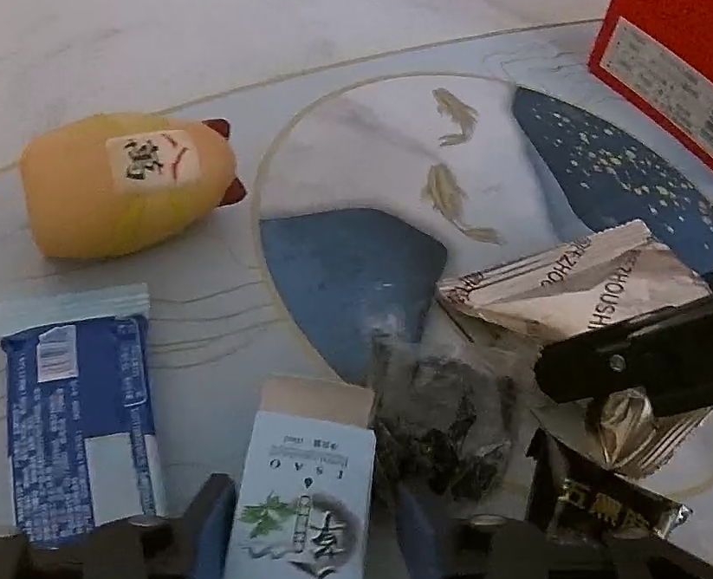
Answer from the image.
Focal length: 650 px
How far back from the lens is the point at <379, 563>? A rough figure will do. 162 mm
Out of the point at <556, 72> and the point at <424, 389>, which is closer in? The point at <424, 389>
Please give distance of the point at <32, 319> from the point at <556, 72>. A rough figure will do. 330 mm
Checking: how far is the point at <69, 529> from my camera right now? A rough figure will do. 141 mm
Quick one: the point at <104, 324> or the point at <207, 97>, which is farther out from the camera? The point at <207, 97>
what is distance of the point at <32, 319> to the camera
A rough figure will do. 181 mm
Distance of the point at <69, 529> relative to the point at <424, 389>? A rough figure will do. 97 mm
